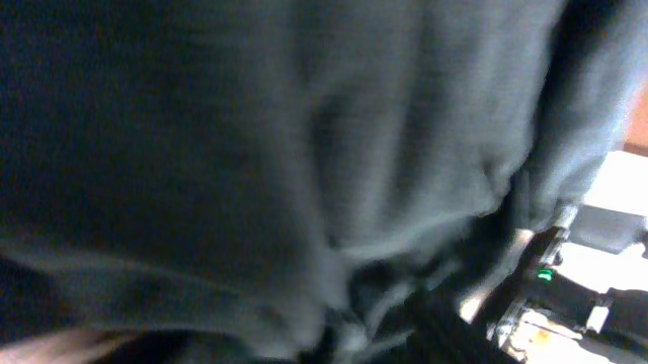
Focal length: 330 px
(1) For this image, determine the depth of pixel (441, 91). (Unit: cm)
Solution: about 11.3 centimeters
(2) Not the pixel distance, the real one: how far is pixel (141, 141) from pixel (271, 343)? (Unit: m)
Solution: about 0.071 meters
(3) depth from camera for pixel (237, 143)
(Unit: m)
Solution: about 0.074 meters
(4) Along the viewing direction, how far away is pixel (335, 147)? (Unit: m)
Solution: about 0.092 meters
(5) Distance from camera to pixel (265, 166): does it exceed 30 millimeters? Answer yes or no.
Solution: yes
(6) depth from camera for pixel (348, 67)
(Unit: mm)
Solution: about 88 millimeters
